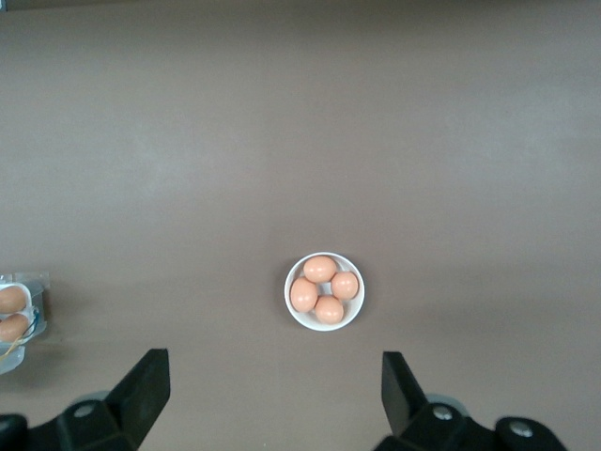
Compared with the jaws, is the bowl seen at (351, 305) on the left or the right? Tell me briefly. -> It's right for the bowl seen at (351, 305).
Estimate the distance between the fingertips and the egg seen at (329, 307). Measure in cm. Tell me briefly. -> The egg seen at (329, 307) is 37.9 cm away.
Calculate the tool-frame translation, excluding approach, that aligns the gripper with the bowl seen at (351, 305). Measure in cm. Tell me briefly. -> Move 9.0 cm right and 10.7 cm down.
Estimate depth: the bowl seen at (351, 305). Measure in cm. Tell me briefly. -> Approximately 55.9 cm.
